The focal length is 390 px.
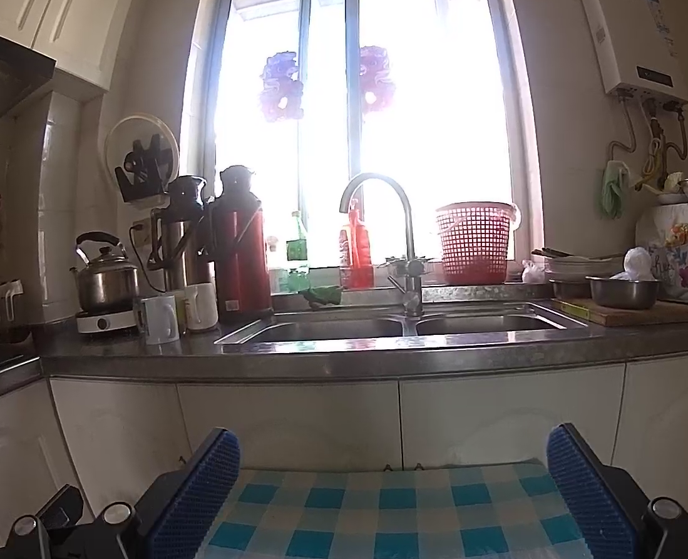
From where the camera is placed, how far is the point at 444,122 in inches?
47.25

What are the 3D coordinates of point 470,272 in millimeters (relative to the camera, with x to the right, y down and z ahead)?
(348, -23, 1030)

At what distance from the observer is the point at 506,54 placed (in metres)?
1.129

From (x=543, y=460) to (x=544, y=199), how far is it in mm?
772

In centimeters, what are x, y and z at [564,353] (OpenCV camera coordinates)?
(34.5, 11.2, 52.5)

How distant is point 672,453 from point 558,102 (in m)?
1.040

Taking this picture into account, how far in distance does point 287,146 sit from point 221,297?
23.21 inches

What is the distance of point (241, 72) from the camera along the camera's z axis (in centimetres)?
130.6

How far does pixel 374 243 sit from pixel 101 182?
0.983 meters

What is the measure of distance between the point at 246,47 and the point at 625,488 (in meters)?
1.646

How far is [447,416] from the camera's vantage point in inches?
22.72

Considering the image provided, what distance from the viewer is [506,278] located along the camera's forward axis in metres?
1.050

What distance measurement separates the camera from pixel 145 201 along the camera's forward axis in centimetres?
117.6

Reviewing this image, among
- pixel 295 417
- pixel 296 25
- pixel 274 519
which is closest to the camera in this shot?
pixel 274 519

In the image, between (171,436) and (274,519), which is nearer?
(274,519)

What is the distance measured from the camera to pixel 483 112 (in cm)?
117.7

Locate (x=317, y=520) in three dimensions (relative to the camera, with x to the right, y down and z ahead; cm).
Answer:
(-4.7, 33.3, 46.4)

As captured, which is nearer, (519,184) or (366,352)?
(366,352)

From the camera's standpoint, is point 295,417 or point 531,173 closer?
point 295,417

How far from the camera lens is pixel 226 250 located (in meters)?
0.996

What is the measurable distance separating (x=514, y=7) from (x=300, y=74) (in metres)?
0.789

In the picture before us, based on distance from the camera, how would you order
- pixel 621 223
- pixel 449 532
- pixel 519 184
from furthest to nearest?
pixel 519 184 → pixel 621 223 → pixel 449 532

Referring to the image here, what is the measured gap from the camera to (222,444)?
0.102 meters
